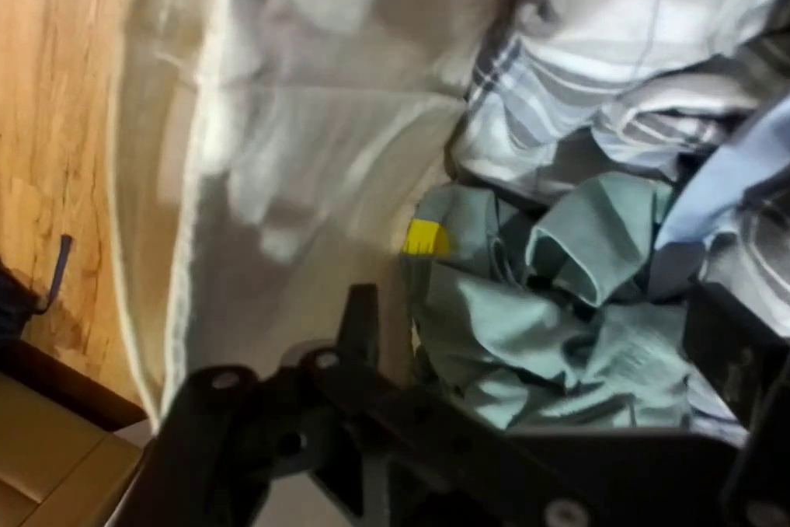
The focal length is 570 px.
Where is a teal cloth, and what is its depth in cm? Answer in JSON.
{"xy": [551, 349], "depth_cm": 23.2}
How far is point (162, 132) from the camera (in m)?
0.10
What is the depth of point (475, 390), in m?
0.26
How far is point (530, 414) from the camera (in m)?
0.24
